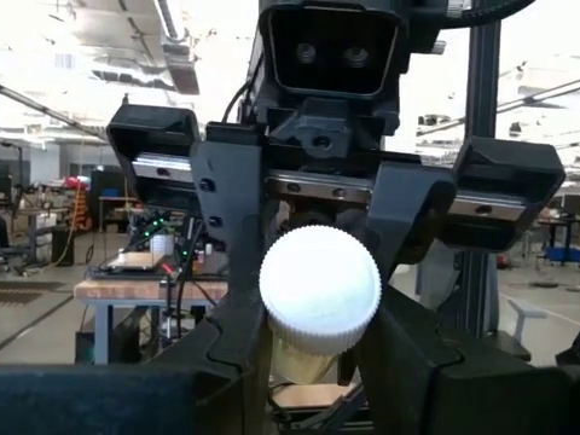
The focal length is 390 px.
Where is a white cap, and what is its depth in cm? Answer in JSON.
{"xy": [320, 278], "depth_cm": 8.3}
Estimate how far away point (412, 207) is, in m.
0.15
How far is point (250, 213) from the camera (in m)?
0.17
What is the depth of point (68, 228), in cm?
517.4
